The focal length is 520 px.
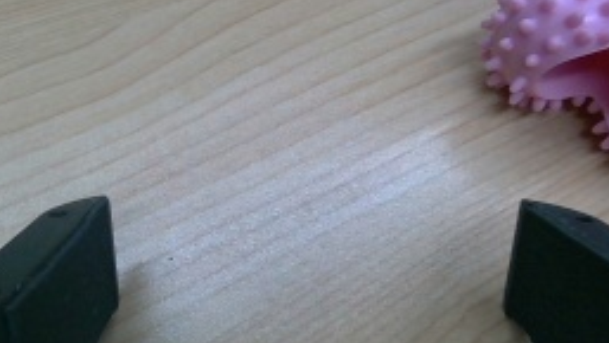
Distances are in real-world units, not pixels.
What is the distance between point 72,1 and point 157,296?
92 millimetres

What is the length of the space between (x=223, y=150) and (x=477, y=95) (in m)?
0.066

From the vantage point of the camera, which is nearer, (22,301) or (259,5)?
(22,301)

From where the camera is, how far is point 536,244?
0.085m

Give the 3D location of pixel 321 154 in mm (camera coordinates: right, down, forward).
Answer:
(4, -4, 122)

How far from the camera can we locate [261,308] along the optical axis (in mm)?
102

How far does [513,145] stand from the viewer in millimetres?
128

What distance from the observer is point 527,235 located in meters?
0.087

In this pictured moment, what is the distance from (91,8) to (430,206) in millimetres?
106

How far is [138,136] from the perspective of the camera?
121 millimetres

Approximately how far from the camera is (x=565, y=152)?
0.128m

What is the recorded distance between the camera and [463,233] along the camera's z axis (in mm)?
115

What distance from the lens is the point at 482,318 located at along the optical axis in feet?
0.343

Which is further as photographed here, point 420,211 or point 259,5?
point 259,5

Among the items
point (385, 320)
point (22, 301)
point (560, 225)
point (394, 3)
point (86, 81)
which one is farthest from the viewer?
point (394, 3)

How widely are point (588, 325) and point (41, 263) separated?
0.250 feet

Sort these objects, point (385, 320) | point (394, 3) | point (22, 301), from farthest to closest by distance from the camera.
point (394, 3), point (385, 320), point (22, 301)

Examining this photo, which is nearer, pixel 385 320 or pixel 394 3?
pixel 385 320

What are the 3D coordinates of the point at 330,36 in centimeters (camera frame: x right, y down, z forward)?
(0.7, -3.6, 14.2)

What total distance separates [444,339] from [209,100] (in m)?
0.077

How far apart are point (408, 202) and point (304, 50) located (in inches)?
1.98

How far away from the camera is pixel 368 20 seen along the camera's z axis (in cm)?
14.6

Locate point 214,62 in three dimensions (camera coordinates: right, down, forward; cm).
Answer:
(-2.4, -2.8, 13.5)
